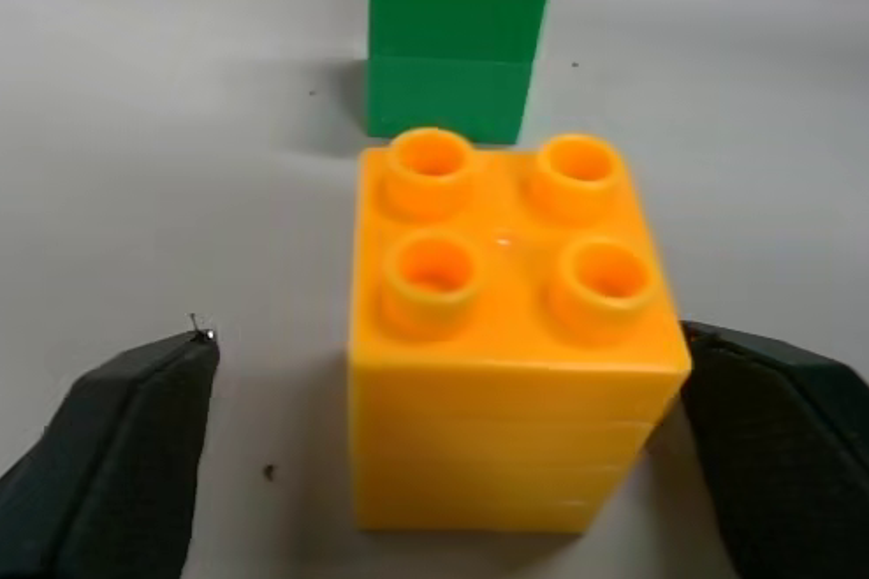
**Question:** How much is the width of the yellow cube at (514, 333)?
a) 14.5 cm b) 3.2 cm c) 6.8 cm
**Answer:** b)

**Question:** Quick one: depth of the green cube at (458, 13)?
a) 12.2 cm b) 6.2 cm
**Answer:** a)

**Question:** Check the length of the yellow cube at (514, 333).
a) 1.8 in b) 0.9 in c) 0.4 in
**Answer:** a)

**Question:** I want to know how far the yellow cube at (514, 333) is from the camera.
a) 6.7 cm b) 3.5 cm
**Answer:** a)

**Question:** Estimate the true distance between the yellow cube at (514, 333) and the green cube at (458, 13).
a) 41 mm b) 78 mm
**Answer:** b)

